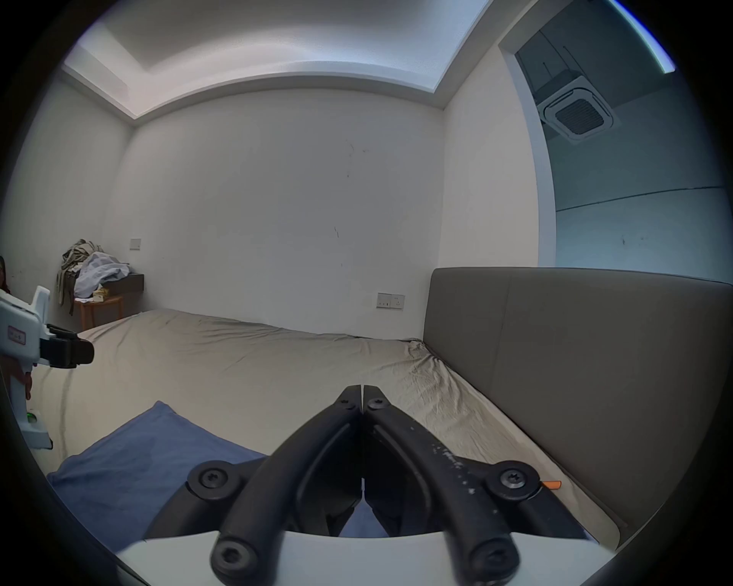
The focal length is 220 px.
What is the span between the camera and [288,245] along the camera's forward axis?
49.95 inches

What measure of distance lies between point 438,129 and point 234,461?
205.0cm

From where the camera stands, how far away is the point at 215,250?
1211 millimetres

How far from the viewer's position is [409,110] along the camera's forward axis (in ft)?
4.095

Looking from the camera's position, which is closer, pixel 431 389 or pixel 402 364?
pixel 431 389

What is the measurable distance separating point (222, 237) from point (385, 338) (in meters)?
1.286

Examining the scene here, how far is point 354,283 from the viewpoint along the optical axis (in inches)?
52.58

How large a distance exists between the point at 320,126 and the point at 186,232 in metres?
1.220

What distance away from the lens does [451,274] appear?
107.4 cm

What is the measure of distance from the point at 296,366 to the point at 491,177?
1215 millimetres

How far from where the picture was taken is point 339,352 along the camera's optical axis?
106.0 cm

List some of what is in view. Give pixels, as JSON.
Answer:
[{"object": "shirt", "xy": [151, 467]}]

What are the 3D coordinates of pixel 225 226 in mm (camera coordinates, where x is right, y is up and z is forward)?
(-938, 447, 1205)

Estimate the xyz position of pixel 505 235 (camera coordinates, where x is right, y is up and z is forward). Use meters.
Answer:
(0.560, 0.237, 0.740)

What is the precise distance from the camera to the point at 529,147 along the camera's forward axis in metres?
0.538

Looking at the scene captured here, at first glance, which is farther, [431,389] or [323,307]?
[323,307]

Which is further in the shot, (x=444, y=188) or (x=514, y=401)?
(x=444, y=188)

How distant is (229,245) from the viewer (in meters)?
1.221
